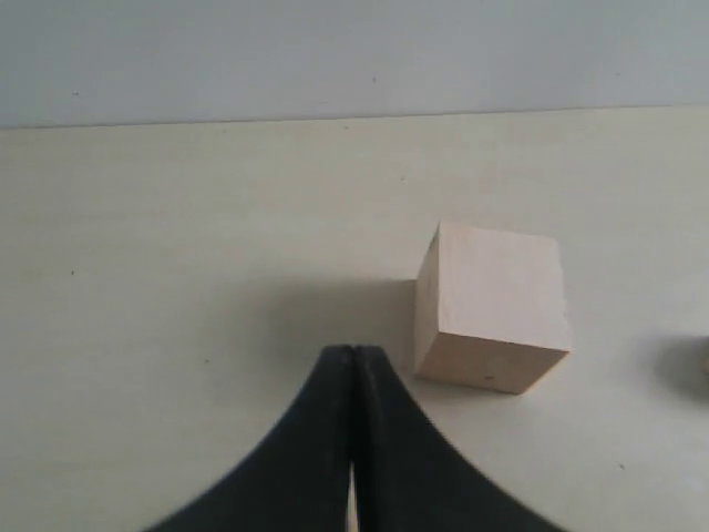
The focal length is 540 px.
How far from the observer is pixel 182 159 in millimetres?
466

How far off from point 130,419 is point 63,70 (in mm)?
272

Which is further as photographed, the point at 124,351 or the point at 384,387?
the point at 124,351

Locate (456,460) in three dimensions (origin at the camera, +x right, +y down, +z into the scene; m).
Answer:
(0.014, 0.030, 0.075)

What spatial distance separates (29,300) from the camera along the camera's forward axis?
1.248 feet

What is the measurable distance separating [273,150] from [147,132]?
0.109m

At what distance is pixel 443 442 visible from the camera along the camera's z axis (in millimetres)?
80

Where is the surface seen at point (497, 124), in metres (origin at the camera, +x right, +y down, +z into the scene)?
(0.142, -0.114, 0.533)

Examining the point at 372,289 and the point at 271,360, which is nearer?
the point at 271,360

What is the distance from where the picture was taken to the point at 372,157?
491 mm

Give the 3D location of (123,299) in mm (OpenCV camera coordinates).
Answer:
(-162, 41, 389)

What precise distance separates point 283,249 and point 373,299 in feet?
0.267

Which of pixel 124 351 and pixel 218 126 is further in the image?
pixel 218 126

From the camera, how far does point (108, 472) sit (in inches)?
12.84

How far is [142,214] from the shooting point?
0.430 m

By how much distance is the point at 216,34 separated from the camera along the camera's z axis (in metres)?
0.426

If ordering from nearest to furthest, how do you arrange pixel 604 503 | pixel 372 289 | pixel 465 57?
pixel 604 503 → pixel 372 289 → pixel 465 57

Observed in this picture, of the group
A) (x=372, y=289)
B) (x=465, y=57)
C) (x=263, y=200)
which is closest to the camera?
(x=372, y=289)

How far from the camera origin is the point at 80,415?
34.2 centimetres

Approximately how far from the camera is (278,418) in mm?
354

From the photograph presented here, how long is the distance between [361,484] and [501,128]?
486mm

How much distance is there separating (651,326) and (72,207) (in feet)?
1.498

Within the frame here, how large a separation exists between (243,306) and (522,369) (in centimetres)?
19.6
